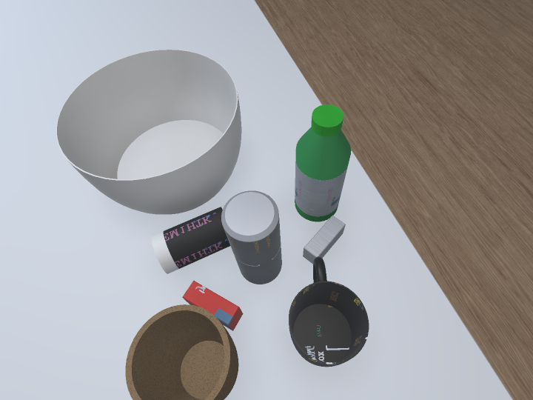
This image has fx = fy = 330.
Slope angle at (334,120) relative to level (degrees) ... 1 degree
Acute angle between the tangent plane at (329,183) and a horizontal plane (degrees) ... 90 degrees
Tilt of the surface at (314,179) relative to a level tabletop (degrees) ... 90 degrees
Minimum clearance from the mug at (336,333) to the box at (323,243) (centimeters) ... 1 cm
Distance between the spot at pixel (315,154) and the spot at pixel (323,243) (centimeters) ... 11 cm
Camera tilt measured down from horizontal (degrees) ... 59 degrees
